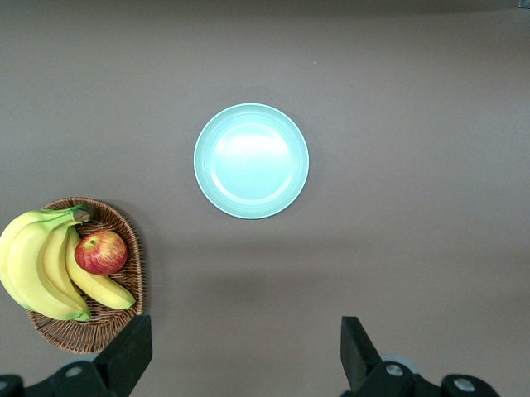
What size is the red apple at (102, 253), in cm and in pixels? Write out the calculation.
Real span ≈ 7.7 cm
Endpoints: (85, 236), (118, 269)
Apparent span = sqrt((118 - 85)^2 + (269 - 236)^2) = 47 px
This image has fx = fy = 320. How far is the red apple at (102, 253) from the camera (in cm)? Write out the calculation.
Distance = focal length * real span / apparent span = 320 * 7.7 / 47 = 52.4 cm
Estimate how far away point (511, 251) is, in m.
0.596
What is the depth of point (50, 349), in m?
0.601
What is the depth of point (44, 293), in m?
0.490
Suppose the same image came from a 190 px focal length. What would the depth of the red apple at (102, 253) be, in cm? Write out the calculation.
Distance = focal length * real span / apparent span = 190 * 7.7 / 47 = 31.1 cm
